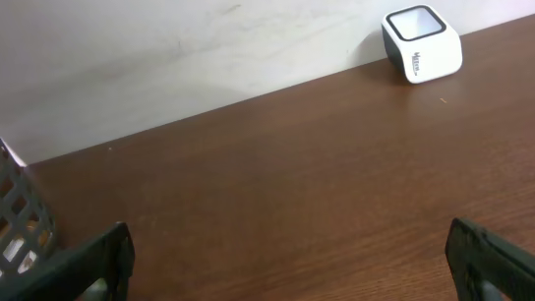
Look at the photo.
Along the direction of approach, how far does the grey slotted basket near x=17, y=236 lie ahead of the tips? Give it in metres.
0.16 metres

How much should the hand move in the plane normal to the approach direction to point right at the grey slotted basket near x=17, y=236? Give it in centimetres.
27 centimetres to the left / 16 centimetres down

